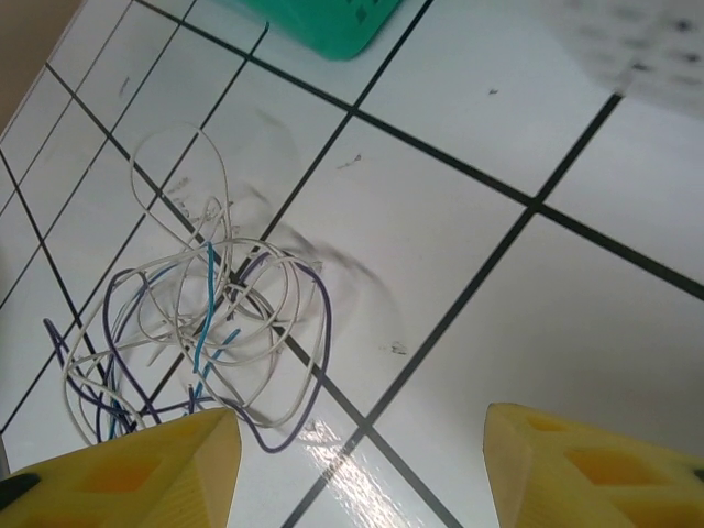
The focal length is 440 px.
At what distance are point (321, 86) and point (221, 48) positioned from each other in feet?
0.34

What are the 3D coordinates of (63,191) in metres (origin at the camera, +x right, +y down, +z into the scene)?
(-0.230, -0.061, 0.343)

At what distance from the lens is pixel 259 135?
23.7 cm

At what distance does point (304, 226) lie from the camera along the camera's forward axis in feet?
0.67

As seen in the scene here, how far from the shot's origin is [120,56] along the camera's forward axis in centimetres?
35.5

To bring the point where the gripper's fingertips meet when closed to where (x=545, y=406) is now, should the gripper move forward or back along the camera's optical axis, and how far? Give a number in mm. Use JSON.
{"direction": "forward", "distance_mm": 40}

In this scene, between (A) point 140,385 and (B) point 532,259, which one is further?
(A) point 140,385

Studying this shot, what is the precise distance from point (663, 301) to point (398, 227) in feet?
0.30

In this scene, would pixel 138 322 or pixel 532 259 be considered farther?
pixel 138 322

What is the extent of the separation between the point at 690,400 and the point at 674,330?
1.9 centimetres

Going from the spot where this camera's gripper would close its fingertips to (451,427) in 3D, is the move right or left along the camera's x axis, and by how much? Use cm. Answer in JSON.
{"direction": "right", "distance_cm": 3.1}

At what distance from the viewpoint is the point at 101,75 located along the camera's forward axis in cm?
36.4

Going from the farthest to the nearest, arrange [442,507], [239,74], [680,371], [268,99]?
[239,74] > [268,99] > [442,507] > [680,371]

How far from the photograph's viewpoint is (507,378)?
0.460 feet

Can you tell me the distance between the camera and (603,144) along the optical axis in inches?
5.68

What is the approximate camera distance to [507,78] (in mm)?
169

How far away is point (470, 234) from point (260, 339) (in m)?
0.10

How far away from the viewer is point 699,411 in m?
0.11

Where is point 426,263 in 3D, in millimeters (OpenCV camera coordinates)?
(28, -2, 166)

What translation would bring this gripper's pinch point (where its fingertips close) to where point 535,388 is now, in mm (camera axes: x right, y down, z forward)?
(55, 3, 42)

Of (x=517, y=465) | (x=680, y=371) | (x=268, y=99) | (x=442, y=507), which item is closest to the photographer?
(x=517, y=465)

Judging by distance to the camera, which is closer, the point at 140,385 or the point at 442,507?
the point at 442,507

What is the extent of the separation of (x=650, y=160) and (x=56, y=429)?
328mm

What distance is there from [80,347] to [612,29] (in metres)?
0.31

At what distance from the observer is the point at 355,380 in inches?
6.61

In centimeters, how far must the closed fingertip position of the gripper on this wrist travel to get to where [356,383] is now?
7.5

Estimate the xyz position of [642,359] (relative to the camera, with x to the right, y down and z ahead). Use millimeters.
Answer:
(83, 26, 123)
